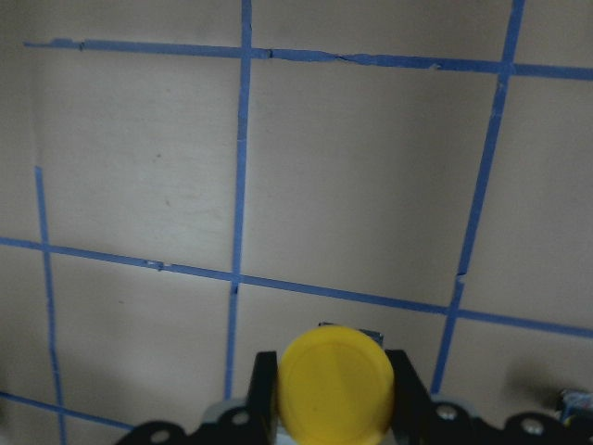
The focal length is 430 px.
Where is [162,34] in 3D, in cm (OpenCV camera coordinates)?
(-13.7, -19.0, 43.5)

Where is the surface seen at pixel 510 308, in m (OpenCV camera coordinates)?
(0.218, 0.088, 0.445)

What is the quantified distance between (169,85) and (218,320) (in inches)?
10.72

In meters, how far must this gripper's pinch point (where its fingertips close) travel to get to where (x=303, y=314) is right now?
0.338

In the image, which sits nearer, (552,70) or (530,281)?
(552,70)

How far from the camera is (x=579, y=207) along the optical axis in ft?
1.324

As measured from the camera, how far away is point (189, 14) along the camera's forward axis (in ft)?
1.390

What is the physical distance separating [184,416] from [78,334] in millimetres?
179

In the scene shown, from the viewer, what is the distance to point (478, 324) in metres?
0.456

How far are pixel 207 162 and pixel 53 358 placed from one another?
0.369 metres

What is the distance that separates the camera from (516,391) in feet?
1.539

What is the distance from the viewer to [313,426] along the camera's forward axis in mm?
143

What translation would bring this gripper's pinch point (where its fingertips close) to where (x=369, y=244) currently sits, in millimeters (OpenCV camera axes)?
(63, -35, 295)

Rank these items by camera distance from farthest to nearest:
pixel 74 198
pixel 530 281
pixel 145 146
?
pixel 74 198
pixel 145 146
pixel 530 281

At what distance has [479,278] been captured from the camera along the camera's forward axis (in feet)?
1.450

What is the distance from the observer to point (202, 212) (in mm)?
483

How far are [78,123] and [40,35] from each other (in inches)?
3.86

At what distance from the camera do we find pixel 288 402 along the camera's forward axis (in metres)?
0.148

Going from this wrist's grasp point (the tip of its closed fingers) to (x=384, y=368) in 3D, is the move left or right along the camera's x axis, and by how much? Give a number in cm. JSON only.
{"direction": "right", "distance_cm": 1.8}

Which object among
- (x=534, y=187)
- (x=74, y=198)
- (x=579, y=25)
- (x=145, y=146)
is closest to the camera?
(x=579, y=25)

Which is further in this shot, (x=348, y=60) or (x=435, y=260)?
(x=435, y=260)

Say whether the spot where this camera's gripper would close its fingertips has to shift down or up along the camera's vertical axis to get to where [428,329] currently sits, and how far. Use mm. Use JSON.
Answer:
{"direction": "down", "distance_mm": 59}

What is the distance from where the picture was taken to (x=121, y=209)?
502 mm

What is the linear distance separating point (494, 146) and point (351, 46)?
16.3cm

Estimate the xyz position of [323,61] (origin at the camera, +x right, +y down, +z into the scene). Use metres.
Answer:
(0.024, -0.154, 0.412)

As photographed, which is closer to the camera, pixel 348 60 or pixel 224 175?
pixel 348 60

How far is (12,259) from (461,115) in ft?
1.850
